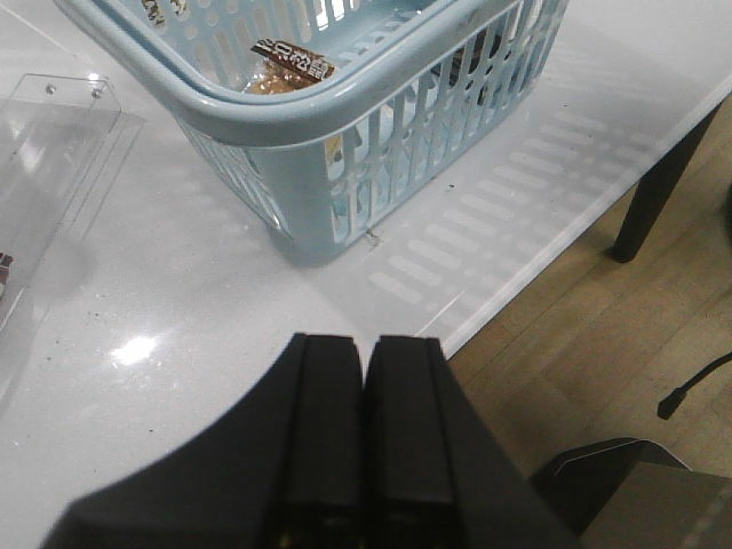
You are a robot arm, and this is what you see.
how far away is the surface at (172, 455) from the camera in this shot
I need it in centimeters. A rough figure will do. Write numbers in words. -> seven centimetres
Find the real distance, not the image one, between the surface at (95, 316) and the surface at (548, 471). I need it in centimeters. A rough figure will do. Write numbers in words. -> ninety centimetres
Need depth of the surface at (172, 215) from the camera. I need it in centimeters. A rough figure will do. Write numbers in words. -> forty-four centimetres
